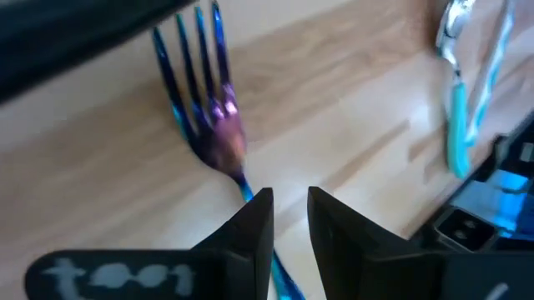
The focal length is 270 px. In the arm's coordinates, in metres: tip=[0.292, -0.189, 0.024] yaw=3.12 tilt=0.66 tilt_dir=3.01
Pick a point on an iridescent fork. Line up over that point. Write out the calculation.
Iridescent fork: at (215, 140)
Going straight down, the gripper lands at: (249, 170)
Offset right in the image ≈ -0.017 m
Offset up in the image ≈ 0.021 m
Image right, in the arm's axes = (cos(yaw), sin(yaw)) = (cos(3.12), sin(3.12)) = (-1.000, 0.022)
Image up, in the arm's axes = (-sin(yaw), cos(yaw)) = (-0.022, -1.000)
Move = offset right × image right + offset up × image up = -0.017 × (-1.000, 0.022) + 0.021 × (-0.022, -1.000) = (0.017, -0.021) m
Target = tip + move = (0.292, -0.189) + (0.017, -0.021) = (0.309, -0.210) m
Length of the move = √(0.017² + (-0.021)²) = 0.027 m
Lined up before the move (within 0.02 m)? 0.027 ≥ 0.02, so no
